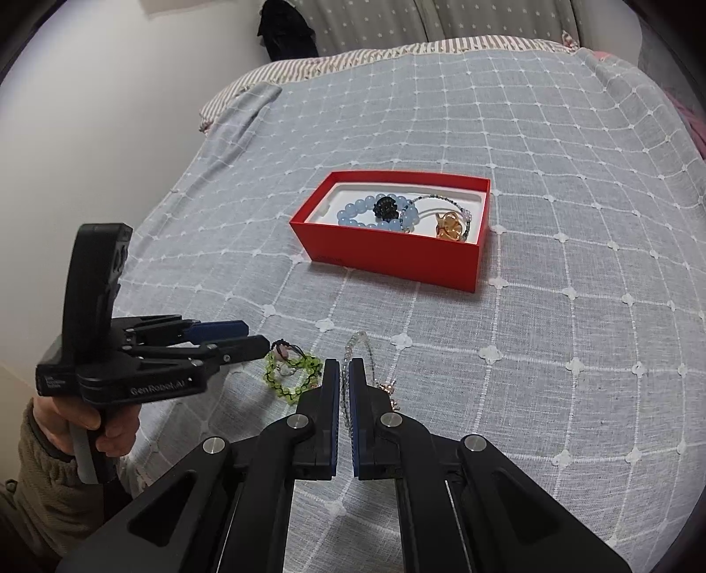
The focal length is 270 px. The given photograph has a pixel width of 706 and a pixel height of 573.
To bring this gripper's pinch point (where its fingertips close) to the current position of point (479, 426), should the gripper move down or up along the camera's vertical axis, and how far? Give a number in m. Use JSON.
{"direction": "down", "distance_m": 0.048}

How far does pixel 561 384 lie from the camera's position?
14.0cm

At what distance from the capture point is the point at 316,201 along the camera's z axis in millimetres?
282

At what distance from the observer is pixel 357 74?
0.60 metres

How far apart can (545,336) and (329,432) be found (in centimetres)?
18.0

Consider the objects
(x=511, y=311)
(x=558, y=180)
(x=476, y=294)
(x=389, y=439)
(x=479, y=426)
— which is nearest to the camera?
(x=389, y=439)

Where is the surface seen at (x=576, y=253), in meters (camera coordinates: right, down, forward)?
(0.224, -0.044, 0.189)

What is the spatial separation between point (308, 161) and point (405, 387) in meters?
0.44

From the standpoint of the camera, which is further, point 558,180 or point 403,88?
point 403,88

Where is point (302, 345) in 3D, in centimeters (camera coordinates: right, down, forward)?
(-3.8, 4.2, 23.7)

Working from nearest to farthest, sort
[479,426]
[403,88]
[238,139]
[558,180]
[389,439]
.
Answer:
[389,439]
[479,426]
[558,180]
[403,88]
[238,139]

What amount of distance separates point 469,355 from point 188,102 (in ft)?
5.69

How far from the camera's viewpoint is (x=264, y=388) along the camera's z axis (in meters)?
0.22

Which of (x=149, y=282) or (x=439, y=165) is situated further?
(x=149, y=282)

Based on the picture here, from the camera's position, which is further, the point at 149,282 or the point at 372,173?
the point at 149,282

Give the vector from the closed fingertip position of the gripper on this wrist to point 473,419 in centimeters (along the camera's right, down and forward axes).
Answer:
(8.4, 4.5, 2.5)

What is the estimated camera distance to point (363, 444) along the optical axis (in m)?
0.07

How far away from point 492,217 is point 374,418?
0.834ft

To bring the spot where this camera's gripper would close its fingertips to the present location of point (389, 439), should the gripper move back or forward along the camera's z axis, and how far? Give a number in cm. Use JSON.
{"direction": "back", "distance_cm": 5.5}

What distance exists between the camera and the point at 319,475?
6.7 centimetres

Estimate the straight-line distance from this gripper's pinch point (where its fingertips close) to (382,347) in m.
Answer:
0.09

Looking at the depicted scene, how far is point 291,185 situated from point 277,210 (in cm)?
6.8

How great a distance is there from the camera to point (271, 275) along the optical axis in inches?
11.96

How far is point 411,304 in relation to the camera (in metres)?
0.22

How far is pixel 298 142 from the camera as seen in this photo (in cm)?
56.0

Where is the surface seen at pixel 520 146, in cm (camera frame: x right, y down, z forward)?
(27.4, -23.9, 31.2)

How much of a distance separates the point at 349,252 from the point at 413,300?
0.07m
